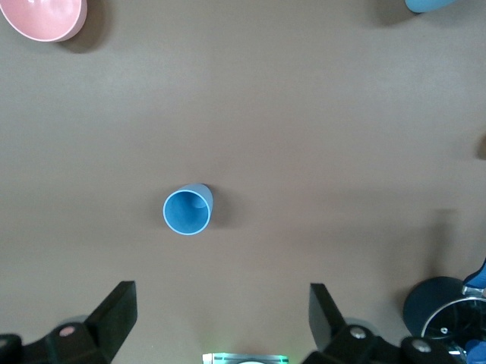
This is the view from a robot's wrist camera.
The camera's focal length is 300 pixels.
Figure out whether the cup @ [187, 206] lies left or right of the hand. left
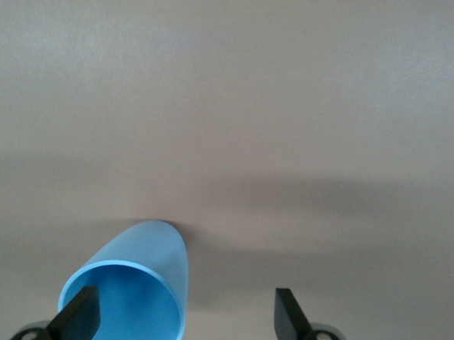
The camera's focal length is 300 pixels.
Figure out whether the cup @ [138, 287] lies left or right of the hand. left
